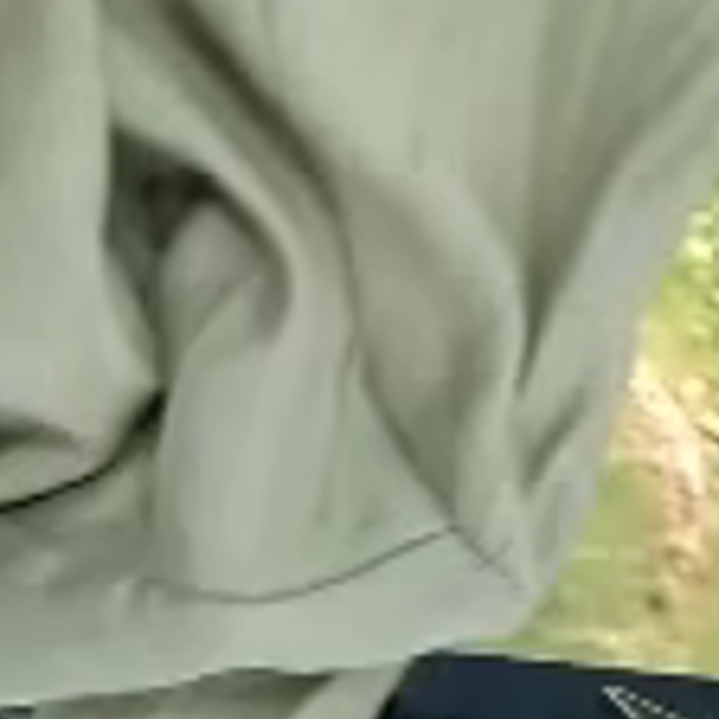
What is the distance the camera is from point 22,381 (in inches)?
10.57

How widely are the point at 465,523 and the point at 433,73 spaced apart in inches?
3.29

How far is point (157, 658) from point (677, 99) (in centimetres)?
14.1

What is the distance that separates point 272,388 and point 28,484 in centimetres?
5.1

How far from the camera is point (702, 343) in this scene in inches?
11.99

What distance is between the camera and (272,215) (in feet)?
0.896

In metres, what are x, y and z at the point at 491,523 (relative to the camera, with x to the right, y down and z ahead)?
(0.026, 0.032, 0.287)

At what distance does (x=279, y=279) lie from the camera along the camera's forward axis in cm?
27.5

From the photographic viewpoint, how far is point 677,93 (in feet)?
0.910

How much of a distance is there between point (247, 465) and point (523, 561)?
6.0cm

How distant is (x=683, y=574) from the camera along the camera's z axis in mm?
308

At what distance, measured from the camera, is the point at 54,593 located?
27.9 centimetres

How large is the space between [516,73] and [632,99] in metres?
0.021

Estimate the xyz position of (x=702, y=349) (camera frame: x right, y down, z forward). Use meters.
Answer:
(0.069, -0.001, 0.305)

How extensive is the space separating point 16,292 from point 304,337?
0.053m

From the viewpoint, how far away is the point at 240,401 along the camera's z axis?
0.274m

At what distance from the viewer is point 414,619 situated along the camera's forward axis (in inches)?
11.42

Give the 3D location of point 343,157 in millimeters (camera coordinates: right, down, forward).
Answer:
(-3, -36, 271)
